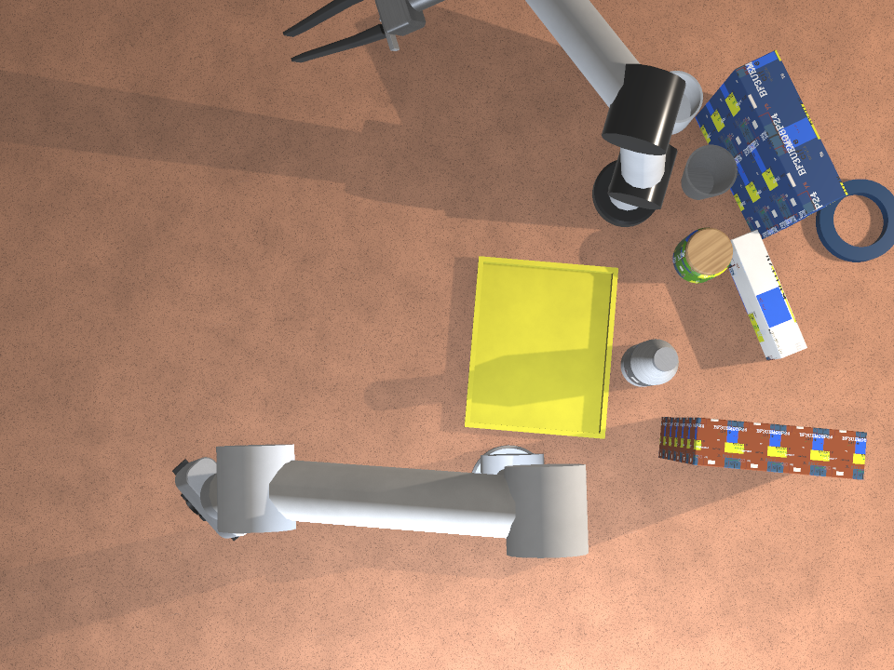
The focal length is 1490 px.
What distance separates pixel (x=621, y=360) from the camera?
2.07 m.
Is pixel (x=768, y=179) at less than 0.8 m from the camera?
No.
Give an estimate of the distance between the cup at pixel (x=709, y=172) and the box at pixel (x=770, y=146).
0.28 m.
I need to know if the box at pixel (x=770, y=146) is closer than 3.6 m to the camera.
Yes.
